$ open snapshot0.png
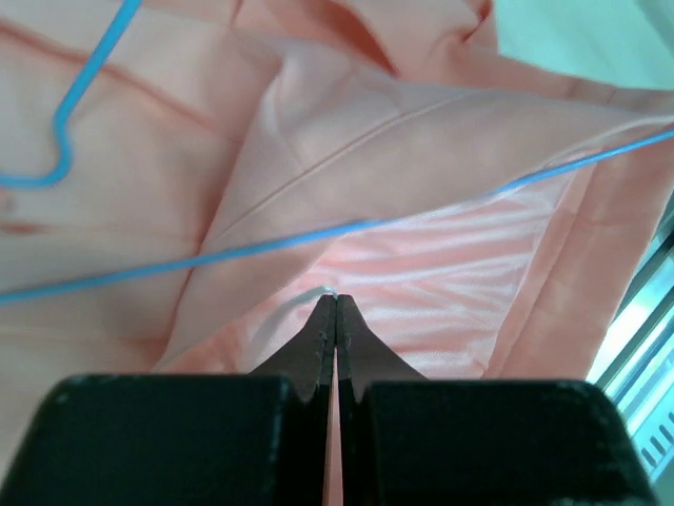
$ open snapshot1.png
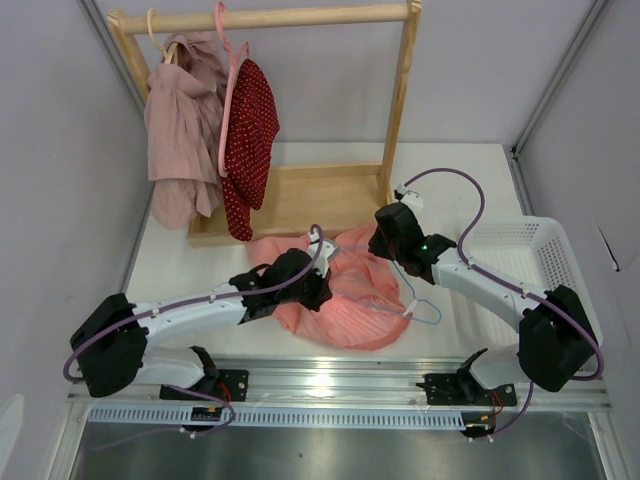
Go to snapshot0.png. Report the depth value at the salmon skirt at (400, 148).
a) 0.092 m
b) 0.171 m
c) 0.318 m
b)

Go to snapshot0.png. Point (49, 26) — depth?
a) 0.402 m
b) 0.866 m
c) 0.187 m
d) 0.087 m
c)

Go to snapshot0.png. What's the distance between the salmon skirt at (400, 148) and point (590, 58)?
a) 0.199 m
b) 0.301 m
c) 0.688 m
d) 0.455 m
a)

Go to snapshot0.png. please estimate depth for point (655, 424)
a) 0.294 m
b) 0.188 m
a)

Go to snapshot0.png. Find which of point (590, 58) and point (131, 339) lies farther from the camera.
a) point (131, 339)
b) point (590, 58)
b)

